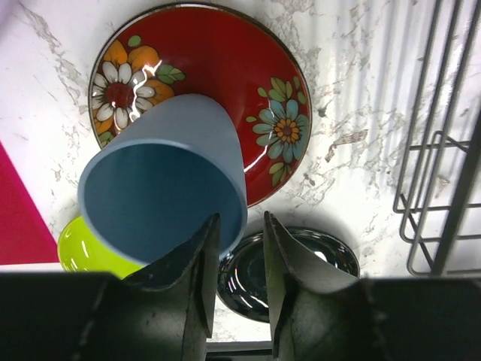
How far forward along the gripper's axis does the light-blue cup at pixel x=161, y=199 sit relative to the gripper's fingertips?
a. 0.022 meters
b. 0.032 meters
b
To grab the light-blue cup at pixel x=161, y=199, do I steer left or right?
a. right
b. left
b
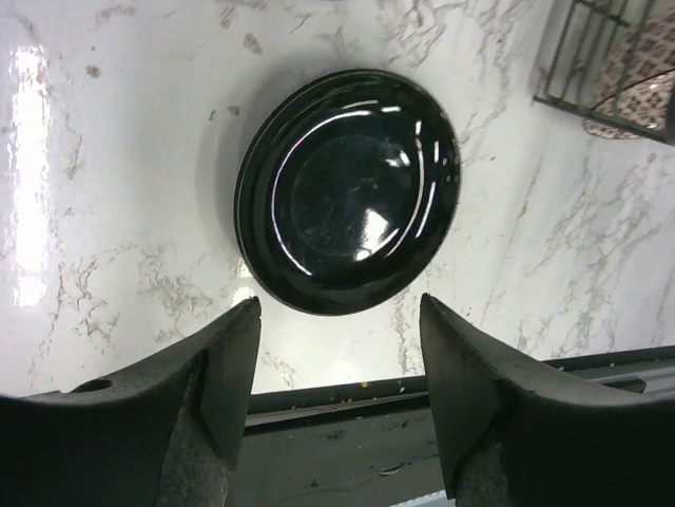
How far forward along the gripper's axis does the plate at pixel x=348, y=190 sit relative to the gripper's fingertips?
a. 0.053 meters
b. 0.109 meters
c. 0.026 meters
b
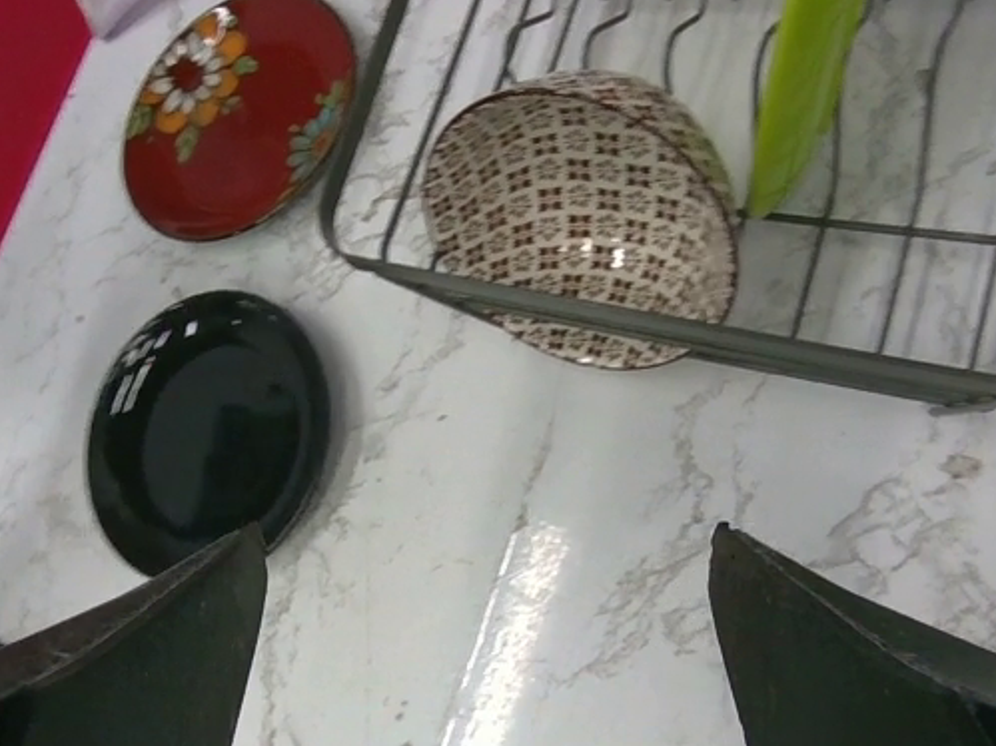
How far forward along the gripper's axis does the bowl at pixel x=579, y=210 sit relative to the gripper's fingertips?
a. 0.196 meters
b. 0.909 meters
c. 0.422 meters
a
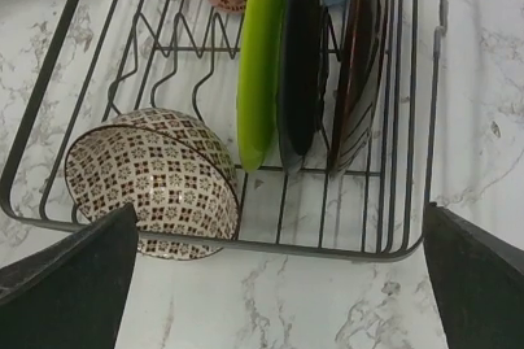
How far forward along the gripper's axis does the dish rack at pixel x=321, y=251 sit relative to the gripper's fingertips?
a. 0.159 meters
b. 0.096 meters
b
